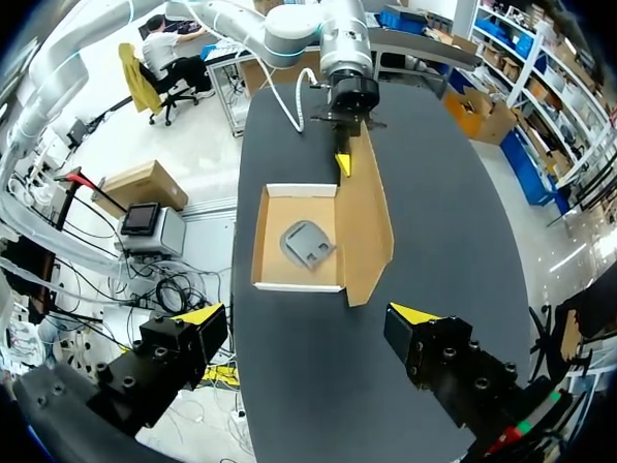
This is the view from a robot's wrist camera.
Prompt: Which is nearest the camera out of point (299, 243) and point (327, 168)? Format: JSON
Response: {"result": "point (299, 243)"}

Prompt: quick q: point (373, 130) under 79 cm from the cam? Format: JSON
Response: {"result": true}

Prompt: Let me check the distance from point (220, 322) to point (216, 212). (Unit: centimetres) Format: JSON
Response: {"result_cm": 129.4}

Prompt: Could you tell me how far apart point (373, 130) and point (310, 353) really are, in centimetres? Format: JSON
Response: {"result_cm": 55.5}

